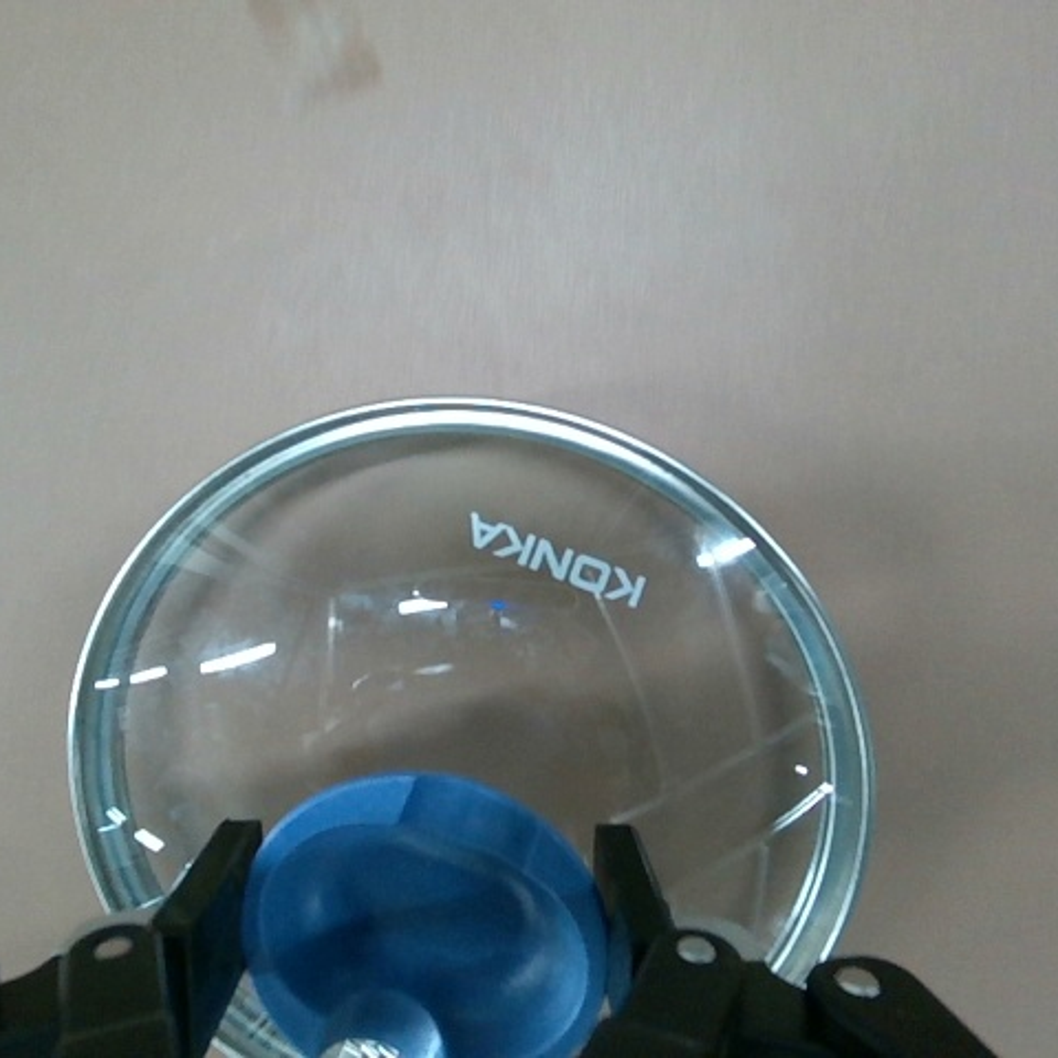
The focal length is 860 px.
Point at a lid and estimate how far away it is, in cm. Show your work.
Pixel: (497, 594)
Endpoints: (91, 633), (860, 713)
Span in pixels = sqrt((860 - 91)^2 + (713 - 633)^2) = 773 px
Actual span: about 16.0 cm
Depth = focal length * actual span / span in pixels = 860 * 16.0 / 773 = 17.8 cm
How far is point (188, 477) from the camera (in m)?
0.195
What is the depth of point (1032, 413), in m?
0.183
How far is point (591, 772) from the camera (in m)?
0.182
